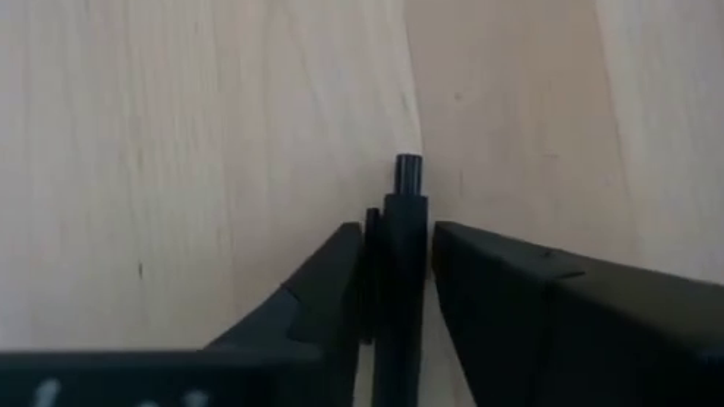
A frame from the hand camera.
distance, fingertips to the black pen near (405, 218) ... 1.1 centimetres.
